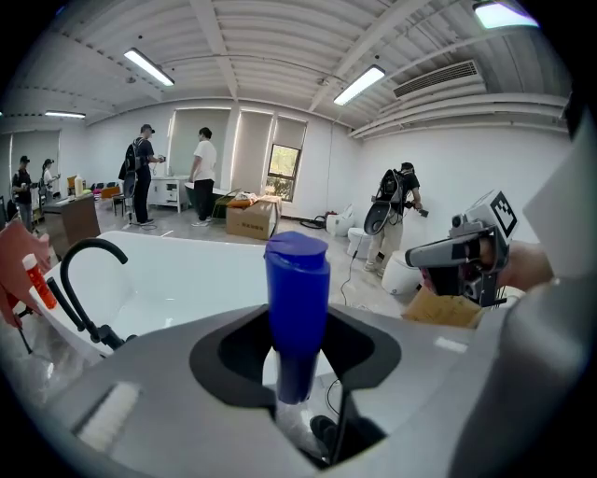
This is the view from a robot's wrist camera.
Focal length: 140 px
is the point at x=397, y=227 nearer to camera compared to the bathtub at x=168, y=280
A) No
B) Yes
A) No
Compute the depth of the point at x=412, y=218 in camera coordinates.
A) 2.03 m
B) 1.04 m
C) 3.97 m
A) 2.03 m
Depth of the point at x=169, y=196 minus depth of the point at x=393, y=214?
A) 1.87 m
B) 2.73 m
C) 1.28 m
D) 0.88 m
D) 0.88 m
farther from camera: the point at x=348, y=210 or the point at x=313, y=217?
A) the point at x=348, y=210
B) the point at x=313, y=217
B) the point at x=313, y=217
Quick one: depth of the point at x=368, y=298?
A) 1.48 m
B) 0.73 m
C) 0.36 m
A) 1.48 m
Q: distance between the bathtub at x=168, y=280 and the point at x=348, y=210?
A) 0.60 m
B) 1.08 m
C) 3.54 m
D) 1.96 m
C) 3.54 m
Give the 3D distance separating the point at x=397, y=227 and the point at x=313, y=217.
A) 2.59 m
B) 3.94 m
A) 2.59 m
